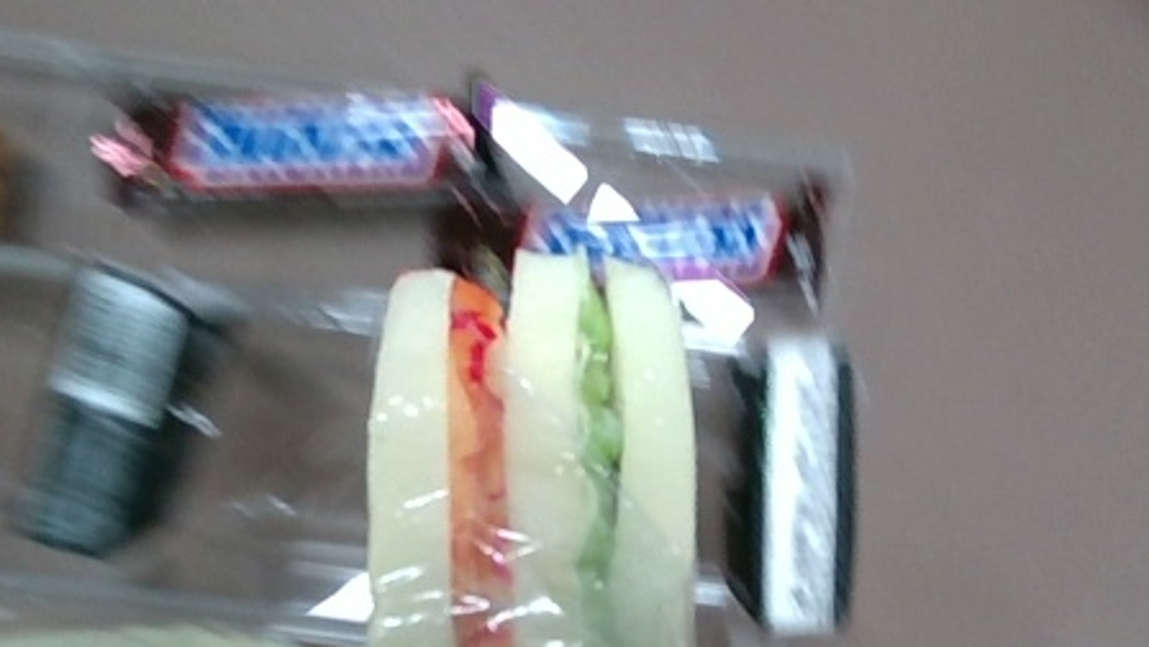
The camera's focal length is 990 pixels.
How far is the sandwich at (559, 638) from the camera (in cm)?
11.5
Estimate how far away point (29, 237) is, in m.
0.38
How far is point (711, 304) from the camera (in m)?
0.37
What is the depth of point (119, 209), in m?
0.38
